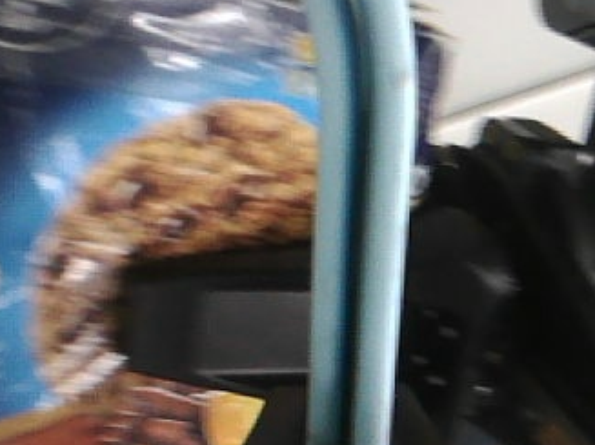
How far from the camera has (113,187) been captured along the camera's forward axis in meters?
0.187

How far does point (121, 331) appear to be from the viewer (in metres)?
0.195

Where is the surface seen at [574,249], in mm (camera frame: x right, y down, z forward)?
(63, 6, 202)

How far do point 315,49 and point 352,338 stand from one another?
0.106 ft

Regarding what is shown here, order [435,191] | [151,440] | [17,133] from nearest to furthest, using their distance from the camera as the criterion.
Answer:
[17,133]
[151,440]
[435,191]

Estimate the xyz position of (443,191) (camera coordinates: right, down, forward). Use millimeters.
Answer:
(39, -8, 240)

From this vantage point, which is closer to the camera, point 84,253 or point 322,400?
point 322,400

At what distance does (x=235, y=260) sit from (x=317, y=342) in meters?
0.100

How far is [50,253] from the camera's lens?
0.176 metres

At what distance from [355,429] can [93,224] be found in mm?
99

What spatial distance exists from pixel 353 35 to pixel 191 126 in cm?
9.3

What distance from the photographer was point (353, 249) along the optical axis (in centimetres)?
9.9

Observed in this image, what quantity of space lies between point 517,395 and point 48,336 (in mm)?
102

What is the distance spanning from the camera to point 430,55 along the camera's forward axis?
0.627ft

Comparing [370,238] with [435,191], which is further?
[435,191]

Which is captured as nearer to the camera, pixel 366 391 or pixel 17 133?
pixel 366 391

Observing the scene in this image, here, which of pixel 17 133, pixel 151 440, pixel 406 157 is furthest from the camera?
pixel 151 440

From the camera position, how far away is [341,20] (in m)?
0.094

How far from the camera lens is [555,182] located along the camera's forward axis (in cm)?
21.6

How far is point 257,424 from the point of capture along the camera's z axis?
4.11 inches

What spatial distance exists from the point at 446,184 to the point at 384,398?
0.146 meters

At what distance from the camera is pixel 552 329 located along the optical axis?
197mm

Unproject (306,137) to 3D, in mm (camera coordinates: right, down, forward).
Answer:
(2, -19, 199)
